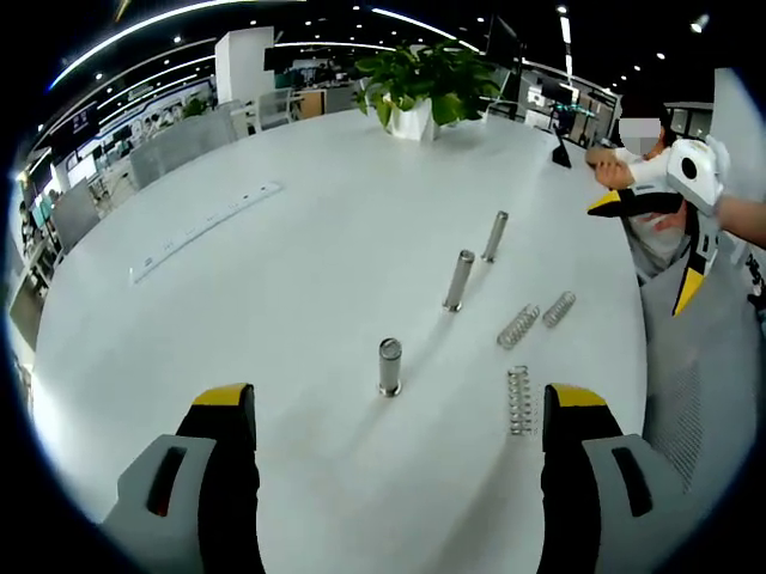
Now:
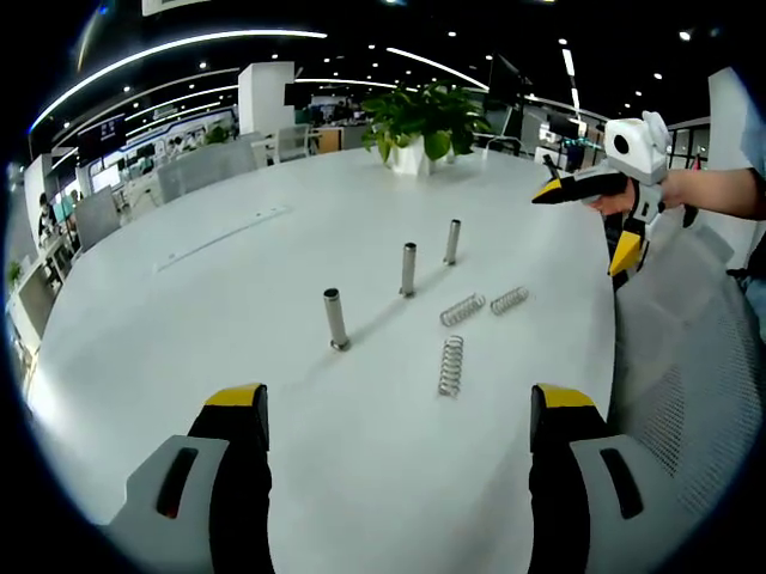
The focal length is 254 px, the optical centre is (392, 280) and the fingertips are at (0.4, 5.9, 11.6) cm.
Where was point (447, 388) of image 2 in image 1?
[517, 427]
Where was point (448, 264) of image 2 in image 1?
[486, 261]
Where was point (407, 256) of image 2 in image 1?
[461, 267]
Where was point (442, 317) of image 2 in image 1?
[500, 339]
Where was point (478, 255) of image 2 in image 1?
[515, 248]
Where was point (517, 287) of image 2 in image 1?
[564, 292]
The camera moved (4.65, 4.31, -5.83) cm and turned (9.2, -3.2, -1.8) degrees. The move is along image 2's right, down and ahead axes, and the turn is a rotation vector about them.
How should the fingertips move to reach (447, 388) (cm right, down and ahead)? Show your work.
Match in image 1: (517, 427)
Lens distortion: too large to triangulate
Estimated depth ≈ 17.5 cm
Right of the camera ≈ 4.1 cm
Down from the camera ≈ 8.1 cm
From the fingertips = (right, down, depth) − fingertips = (4.1, 8.1, 17.5) − (0.4, 5.9, 11.6) = (3.7, 2.2, 5.9) cm
Is that point where the fingertips would close? no
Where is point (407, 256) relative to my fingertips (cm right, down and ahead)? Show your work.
Match in image 1: (461, 267)
Lens distortion: small
Without the rotation = (461, 267) rotated by (-9.2, 3.2, 1.8) degrees = (477, 310)
Disparity in x = 477 − 407 = 70 px
Pixels from centre = 477 − 392 = 85 px
Depth = (focal length × move right − pixels from centre × move ahead) ÷ disparity = (254 × 4.65 − 85 × (-5.83)) ÷ 70 = (1181.1 − (-495.55)) ÷ 70 = 1676.65 ÷ 70 = 24.0 cm
Right of the camera = (x − centre x) × depth ÷ focal length = (407 − 392) × 24.0 ÷ 254 = 1.4 cm
Down from the camera = (y − centre y) × depth ÷ focal length = (256 − 280) × 24.0 ÷ 254 = -2.3 cm
From the fingertips = (right, down, depth) − fingertips = (1.4, -2.3, 24.0) − (0.4, 5.9, 11.6) = (1.0, -8.2, 12.4) cm
Is that point where the fingertips would close? no
